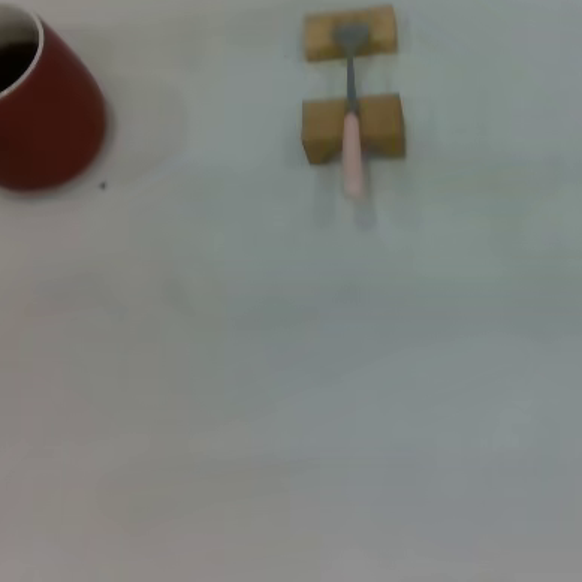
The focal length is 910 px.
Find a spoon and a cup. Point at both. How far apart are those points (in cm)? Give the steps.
Spoon: pixel (352, 127), depth: about 55.0 cm
Cup: pixel (17, 103), depth: about 52.1 cm
Difference in the image plane: about 18.8 cm
Depth difference = 55.0 - 52.1 = 2.9 cm
Total distance = sqrt(difference in the image plane^2 + depth difference^2) = sqrt(18.8^2 + 2.9^2) = 19.0 cm
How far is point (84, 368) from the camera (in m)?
0.525
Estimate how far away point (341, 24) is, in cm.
62.7
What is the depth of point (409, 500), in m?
0.476
